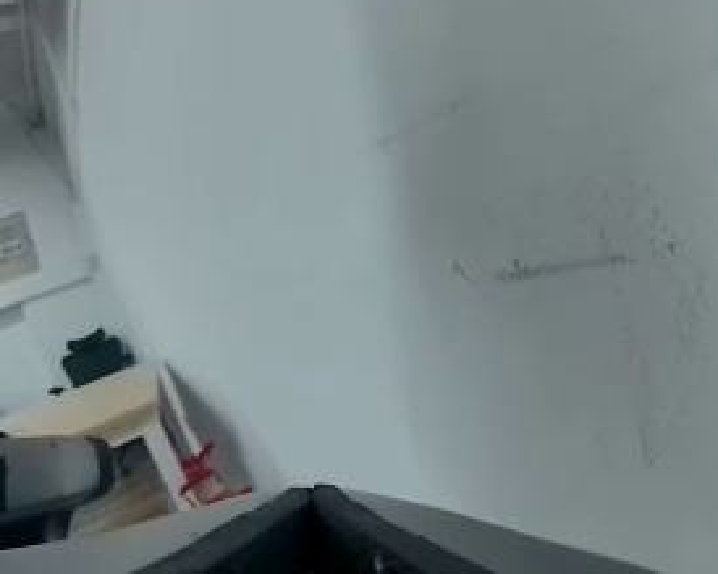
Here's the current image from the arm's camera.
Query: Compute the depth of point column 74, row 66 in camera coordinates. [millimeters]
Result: about 1265 mm
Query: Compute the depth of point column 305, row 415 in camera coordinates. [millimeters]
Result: about 634 mm
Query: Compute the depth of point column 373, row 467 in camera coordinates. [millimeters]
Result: about 524 mm
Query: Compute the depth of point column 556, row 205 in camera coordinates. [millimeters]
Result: about 236 mm
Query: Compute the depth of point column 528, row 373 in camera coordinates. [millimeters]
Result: about 294 mm
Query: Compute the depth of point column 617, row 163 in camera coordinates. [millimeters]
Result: about 200 mm
